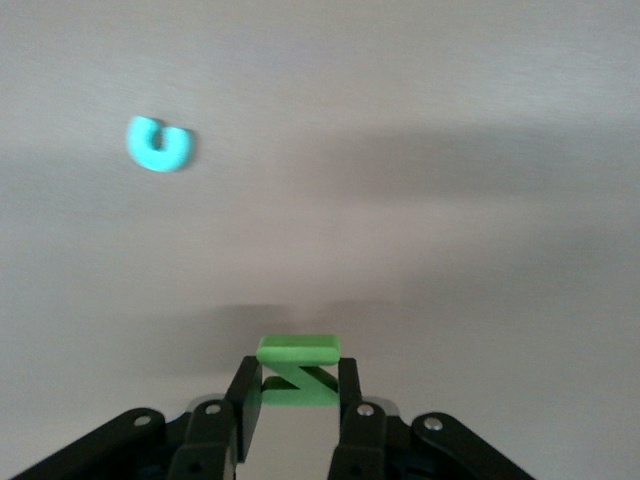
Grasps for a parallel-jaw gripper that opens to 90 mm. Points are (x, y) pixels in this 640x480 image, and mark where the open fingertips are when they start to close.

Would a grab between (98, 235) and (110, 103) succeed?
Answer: No

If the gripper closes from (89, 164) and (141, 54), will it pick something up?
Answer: No

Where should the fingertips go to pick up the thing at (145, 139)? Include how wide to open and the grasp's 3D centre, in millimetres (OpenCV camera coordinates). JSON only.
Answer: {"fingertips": [[143, 199], [191, 90]], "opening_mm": 55, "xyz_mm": [-71, -44, 174]}

